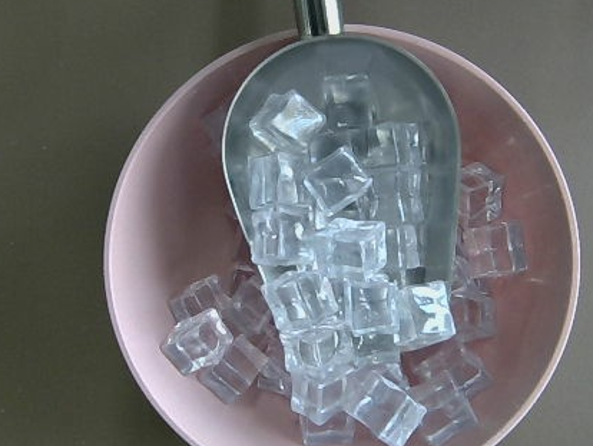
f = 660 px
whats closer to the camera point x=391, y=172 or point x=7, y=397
point x=391, y=172

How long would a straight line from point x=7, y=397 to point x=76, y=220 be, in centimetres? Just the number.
11.3

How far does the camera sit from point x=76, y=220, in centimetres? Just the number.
38.7

